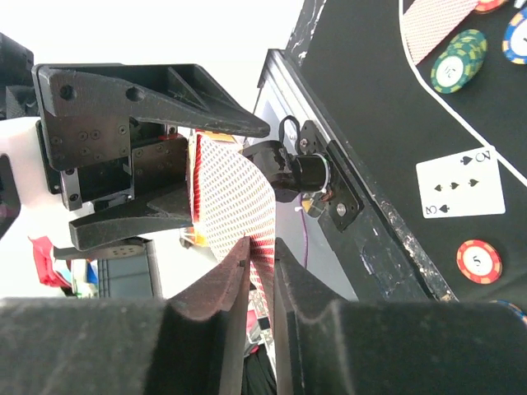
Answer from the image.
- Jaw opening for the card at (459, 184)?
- approx. 8.5 centimetres
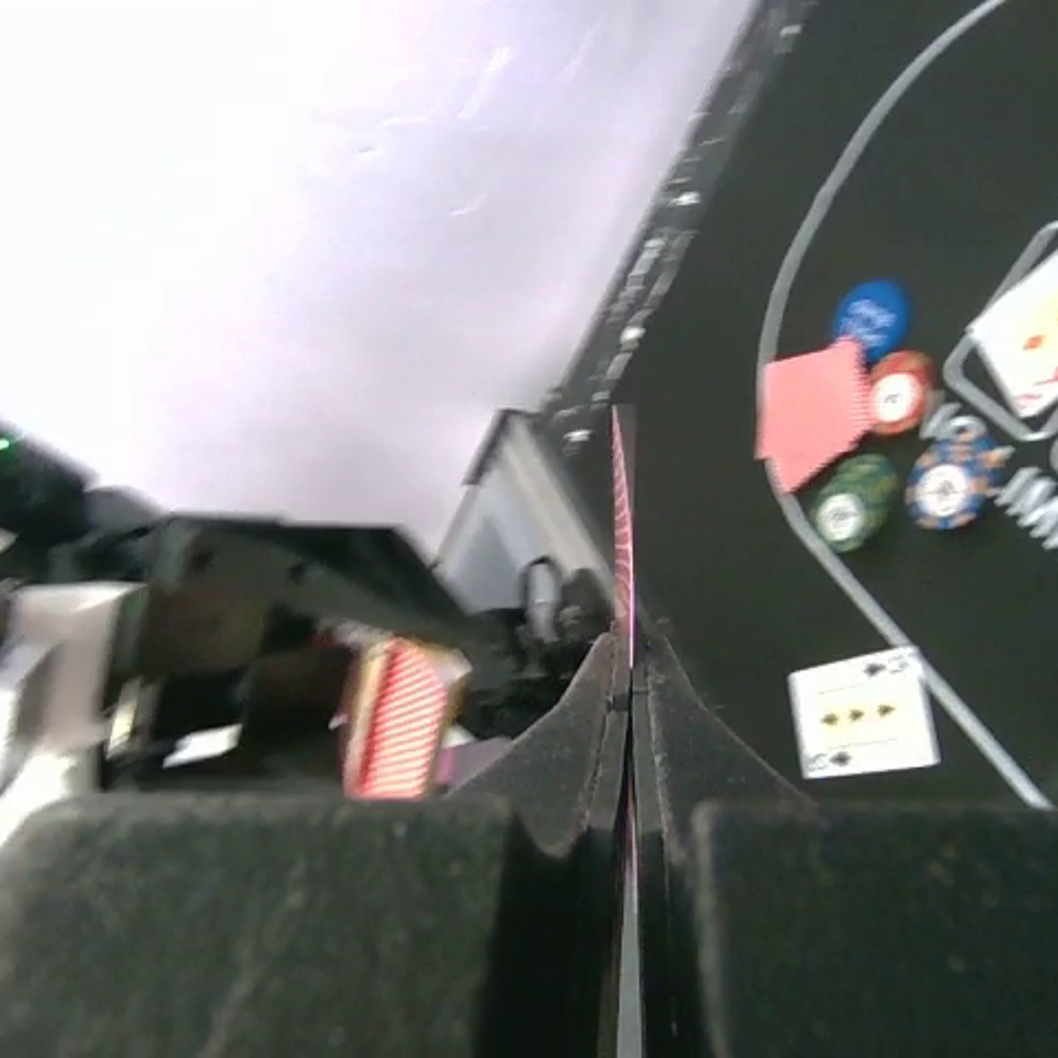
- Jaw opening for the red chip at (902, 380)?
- approx. 3.1 centimetres
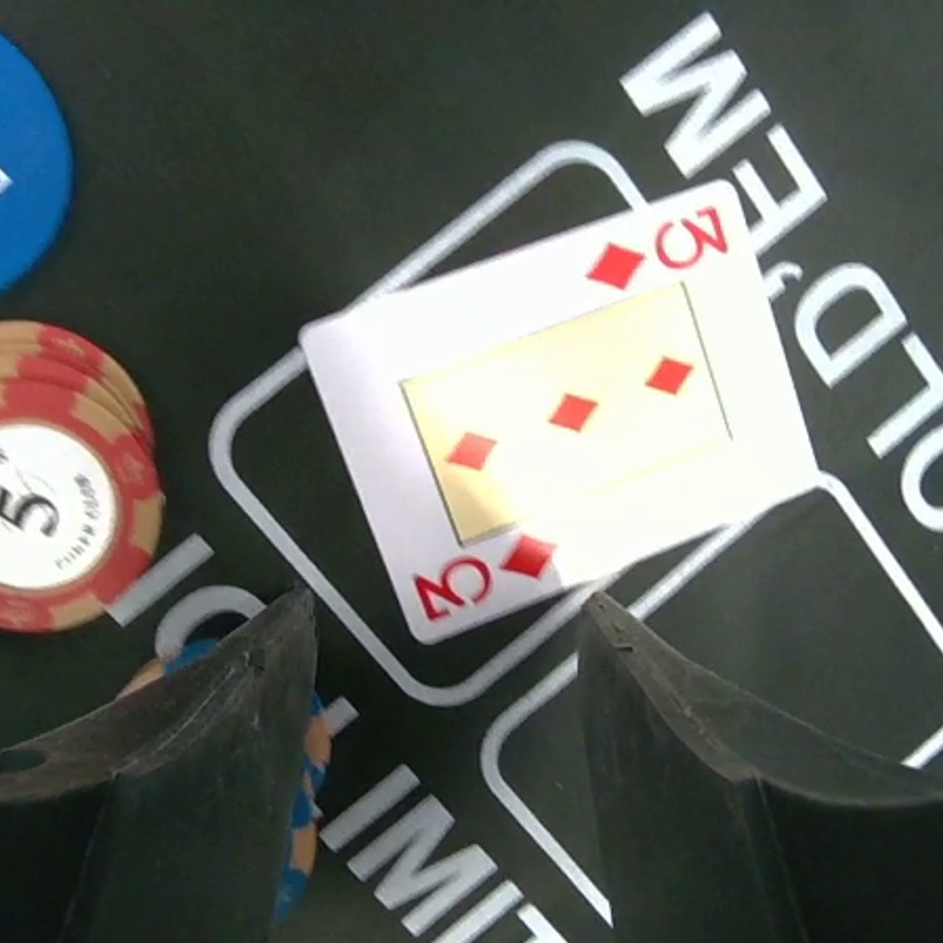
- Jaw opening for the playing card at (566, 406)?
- approx. 8.8 centimetres
